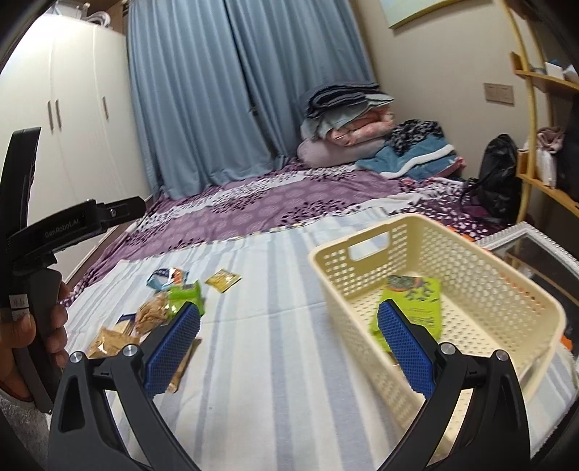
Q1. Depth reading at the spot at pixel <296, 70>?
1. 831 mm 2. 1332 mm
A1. 2.

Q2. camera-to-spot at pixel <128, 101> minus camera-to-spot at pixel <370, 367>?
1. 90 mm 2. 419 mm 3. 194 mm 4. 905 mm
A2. 4.

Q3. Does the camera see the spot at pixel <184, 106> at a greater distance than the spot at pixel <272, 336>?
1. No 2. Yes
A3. 2.

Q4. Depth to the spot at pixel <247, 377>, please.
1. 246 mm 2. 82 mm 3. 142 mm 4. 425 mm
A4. 1.

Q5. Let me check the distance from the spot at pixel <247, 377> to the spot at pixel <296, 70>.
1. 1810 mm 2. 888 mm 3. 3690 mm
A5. 1.

